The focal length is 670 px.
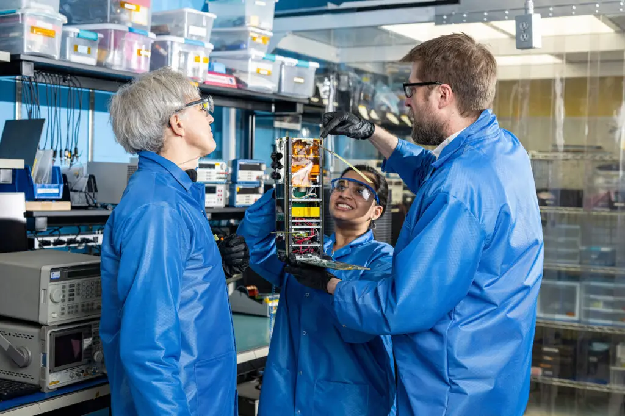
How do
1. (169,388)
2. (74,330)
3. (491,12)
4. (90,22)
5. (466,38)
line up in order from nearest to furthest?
(169,388) → (466,38) → (74,330) → (90,22) → (491,12)

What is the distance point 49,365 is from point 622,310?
348cm

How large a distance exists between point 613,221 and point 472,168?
2961mm

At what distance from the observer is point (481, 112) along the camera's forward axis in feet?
6.51

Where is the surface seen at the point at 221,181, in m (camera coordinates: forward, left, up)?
(3.85, 0.52, 0.15)

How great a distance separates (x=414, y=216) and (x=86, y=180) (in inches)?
79.1

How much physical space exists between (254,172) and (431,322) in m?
2.47

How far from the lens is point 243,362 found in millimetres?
2988

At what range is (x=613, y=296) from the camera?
430cm

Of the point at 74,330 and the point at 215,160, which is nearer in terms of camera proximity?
the point at 74,330

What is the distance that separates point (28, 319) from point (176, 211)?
0.93 m

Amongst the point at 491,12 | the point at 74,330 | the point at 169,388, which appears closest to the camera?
the point at 169,388

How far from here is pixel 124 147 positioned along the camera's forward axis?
1.98 m

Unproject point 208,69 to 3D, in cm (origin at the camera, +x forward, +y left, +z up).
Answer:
(377, 58, 78)

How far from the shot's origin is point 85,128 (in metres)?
3.62

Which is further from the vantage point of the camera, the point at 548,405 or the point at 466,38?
the point at 548,405

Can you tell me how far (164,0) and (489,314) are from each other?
3213mm

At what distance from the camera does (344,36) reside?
193 inches

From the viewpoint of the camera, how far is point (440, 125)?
1.97 meters

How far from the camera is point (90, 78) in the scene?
10.8ft

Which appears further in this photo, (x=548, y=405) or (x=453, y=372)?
(x=548, y=405)

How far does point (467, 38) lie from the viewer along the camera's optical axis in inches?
77.3

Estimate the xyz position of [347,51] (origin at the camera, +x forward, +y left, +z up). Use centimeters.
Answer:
(492, -26, 115)
